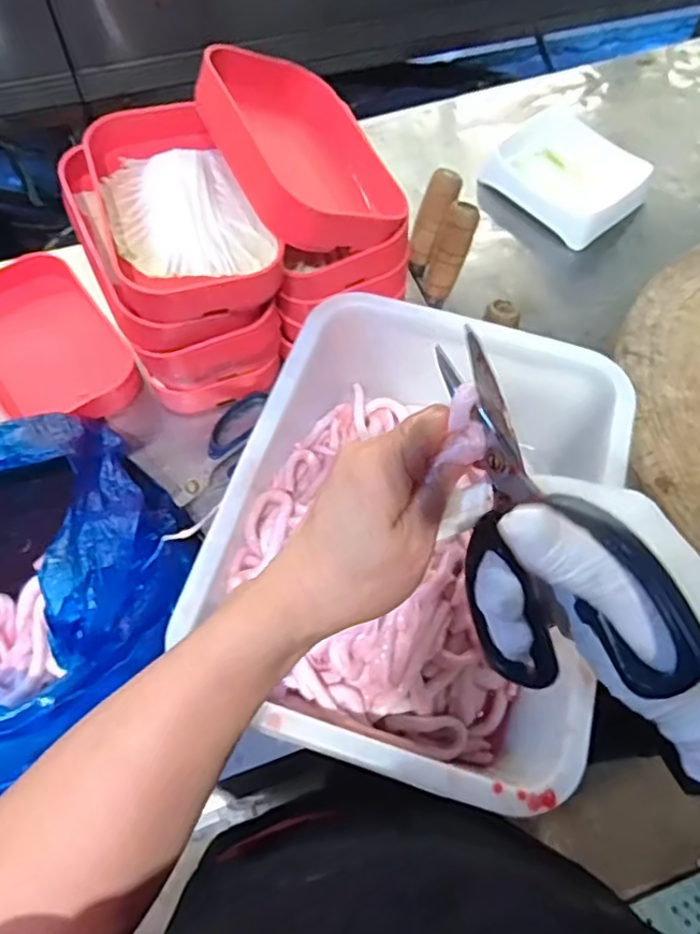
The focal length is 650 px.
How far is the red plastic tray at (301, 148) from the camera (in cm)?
51.4
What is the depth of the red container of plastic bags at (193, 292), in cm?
50.3
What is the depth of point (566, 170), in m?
0.712
